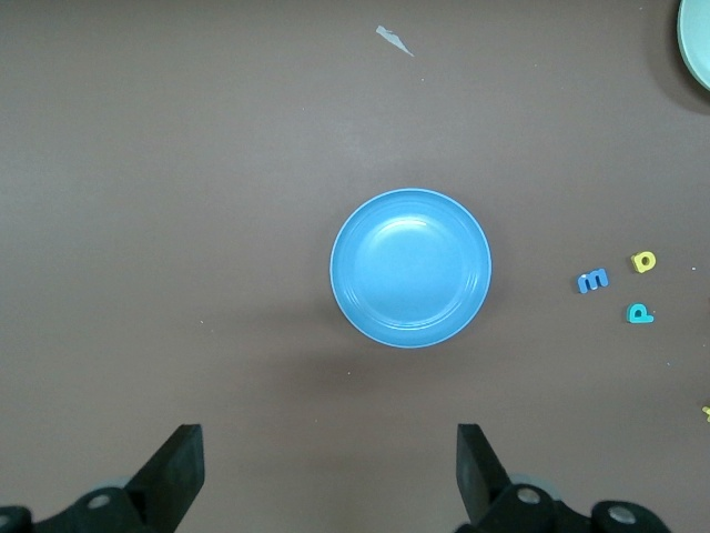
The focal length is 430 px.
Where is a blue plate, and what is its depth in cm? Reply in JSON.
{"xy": [411, 260], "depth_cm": 54.3}
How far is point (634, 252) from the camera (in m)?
0.546
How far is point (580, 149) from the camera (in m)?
0.530
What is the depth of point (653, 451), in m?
0.582
